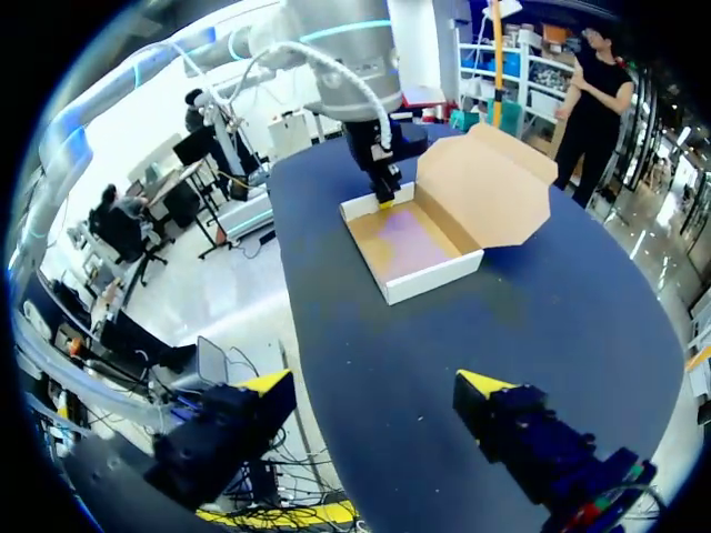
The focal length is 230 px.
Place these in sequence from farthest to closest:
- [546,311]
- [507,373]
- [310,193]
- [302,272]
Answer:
[310,193] > [302,272] > [546,311] > [507,373]

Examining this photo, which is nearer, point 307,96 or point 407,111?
point 407,111

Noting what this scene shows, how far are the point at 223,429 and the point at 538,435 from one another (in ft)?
0.326

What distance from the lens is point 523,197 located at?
255 mm

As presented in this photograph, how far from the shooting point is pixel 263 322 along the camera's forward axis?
119.6cm

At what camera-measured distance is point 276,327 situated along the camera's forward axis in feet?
3.845

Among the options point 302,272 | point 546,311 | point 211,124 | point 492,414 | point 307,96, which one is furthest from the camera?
point 307,96

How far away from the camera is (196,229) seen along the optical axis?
2.047 meters

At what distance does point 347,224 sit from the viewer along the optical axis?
0.405 meters

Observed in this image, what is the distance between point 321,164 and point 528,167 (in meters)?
0.539

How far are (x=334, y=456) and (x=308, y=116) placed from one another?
337.0 cm

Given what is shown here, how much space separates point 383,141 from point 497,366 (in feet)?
0.957

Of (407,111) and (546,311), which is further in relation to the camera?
(407,111)

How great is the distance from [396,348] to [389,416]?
81 mm

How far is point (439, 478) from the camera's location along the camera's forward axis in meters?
0.168

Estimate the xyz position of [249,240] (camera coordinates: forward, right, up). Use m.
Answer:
(1.684, -0.994, 0.361)

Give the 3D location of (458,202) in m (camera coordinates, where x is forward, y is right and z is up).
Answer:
(0.325, 0.133, 0.126)

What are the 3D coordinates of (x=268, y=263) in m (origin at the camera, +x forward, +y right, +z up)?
(1.480, -0.707, 0.144)

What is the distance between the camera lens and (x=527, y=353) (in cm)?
23.2

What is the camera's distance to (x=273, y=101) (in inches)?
81.29

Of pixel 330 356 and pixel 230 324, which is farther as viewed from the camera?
pixel 230 324

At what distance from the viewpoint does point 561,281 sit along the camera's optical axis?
283 mm

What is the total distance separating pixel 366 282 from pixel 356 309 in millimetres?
44
